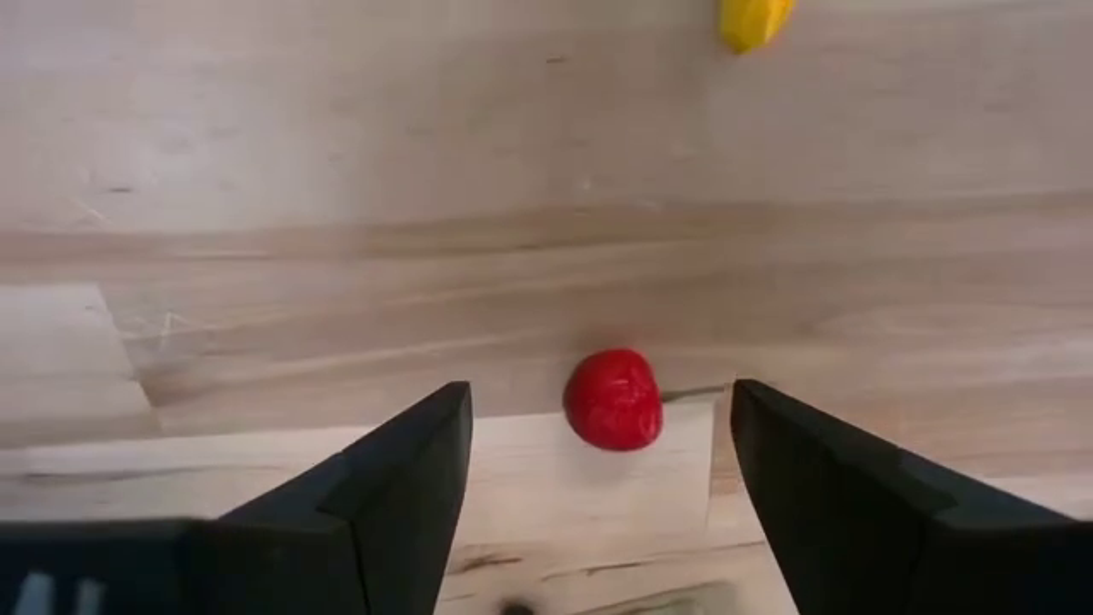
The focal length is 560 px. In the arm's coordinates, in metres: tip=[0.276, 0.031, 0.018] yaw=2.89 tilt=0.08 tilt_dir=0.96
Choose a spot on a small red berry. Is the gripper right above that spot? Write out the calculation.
Small red berry: pixel (613, 398)
Spot straight below the gripper: (607, 353)
Error right in the image ≈ 0.001 m
Error up in the image ≈ -0.008 m
Image right, in the arm's axes = (cos(yaw), sin(yaw)) = (cos(2.89), sin(2.89)) = (-0.969, 0.249)
Image up, in the arm's axes = (-sin(yaw), cos(yaw)) = (-0.249, -0.969)
Move = error right × image right + error up × image up = 0.001 × (-0.969, 0.249) + (-0.008) × (-0.249, -0.969) = (0.001, 0.008) m
New position = tip + move = (0.276, 0.031) + (0.001, 0.008) = (0.277, 0.039) m
Distance to move = √(0.001² + 0.008²) = 0.008 m
Lined up (within 0.02 m)? 0.008 < 0.02, so yes
